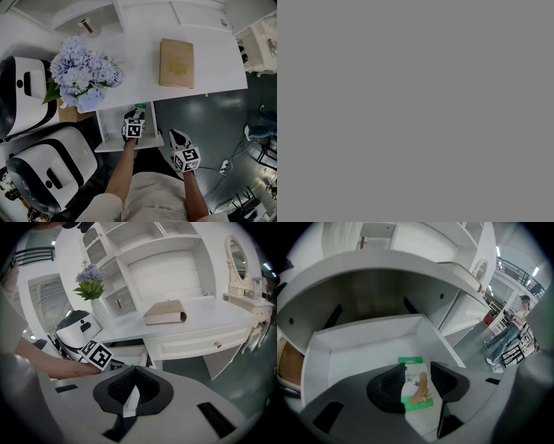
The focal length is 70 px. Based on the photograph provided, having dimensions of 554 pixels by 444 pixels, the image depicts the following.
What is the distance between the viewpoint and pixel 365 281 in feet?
0.87

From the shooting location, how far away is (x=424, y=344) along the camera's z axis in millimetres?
207

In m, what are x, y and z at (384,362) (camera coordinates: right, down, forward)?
(-0.082, 0.078, 0.150)

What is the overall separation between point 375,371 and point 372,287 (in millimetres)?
464

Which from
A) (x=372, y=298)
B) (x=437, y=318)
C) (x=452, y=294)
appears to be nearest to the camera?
(x=452, y=294)

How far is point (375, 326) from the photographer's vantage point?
0.14 meters

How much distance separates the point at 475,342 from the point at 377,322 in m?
1.83

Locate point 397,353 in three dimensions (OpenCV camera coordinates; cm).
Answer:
(-5.0, 6.1, 17.3)

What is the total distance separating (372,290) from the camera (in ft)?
1.06

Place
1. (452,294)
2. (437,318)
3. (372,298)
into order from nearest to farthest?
(452,294) → (437,318) → (372,298)

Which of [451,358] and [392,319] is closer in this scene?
[451,358]

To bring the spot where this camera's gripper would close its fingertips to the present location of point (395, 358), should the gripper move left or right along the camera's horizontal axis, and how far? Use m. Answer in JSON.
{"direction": "left", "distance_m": 0.064}

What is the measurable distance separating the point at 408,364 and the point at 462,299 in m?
0.20

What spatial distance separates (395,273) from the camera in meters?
0.32

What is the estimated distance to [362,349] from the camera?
5.93 inches

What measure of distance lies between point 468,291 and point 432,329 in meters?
0.12

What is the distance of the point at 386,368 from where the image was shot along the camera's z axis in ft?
0.23

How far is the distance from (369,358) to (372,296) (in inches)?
15.80

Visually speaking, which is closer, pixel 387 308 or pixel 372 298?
pixel 372 298

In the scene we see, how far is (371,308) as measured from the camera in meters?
0.40

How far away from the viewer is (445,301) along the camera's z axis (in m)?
0.14

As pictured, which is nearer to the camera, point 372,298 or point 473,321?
point 473,321

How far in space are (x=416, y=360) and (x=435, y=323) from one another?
117 millimetres

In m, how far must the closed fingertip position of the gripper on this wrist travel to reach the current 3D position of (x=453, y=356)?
0.07

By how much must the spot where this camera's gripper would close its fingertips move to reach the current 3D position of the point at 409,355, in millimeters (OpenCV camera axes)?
(-27, 12, 68)

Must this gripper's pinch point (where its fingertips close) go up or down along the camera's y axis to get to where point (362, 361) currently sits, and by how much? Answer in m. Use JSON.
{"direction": "down", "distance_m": 0.022}

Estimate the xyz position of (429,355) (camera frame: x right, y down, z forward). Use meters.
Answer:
(0.040, 0.070, 0.188)
